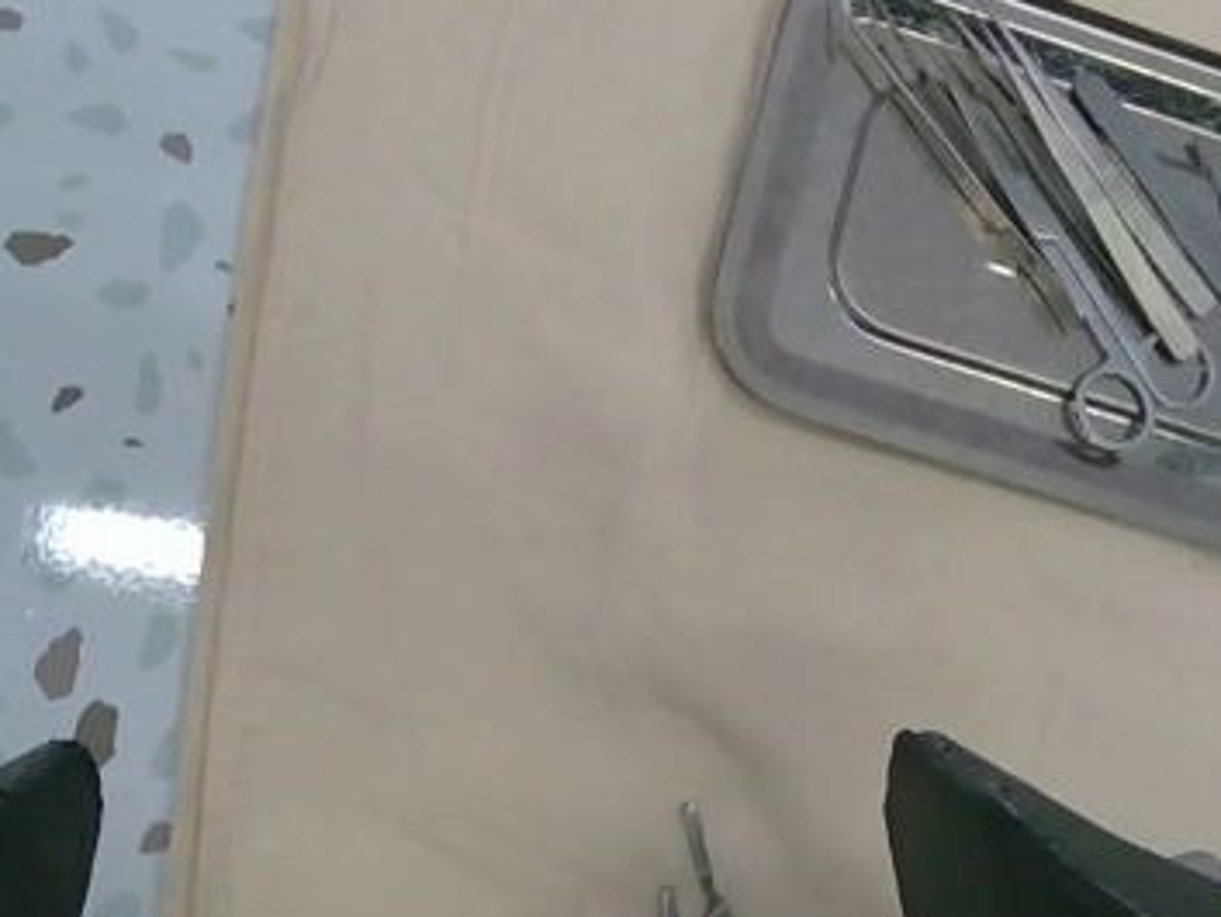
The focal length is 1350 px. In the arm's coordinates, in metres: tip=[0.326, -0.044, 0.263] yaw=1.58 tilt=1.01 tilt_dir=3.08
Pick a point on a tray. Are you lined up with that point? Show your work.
Tray: at (887, 320)
Going straight down, the gripper lands at: (432, 761)
Offset right in the picture ~ 0.143 m
Offset up in the picture ~ 0.139 m
Picture right, in the arm's axes = (cos(yaw), sin(yaw)) = (cos(1.58), sin(1.58)) = (-0.009, 1.000)
Picture up, in the arm's axes = (-sin(yaw), cos(yaw)) = (-1.000, -0.009)
Move = offset right * picture right + offset up * picture up = 0.143 * (-0.009, 1.000) + 0.139 * (-1.000, -0.009) = (-0.140, 0.142) m
Goal = tip + move = (0.326, -0.044) + (-0.140, 0.142) = (0.186, 0.098) m
Distance to move = sqrt((-0.140)**2 + 0.142**2) = 0.199 m
Lined up (within 0.02 m)? 0.199 >= 0.02, so no
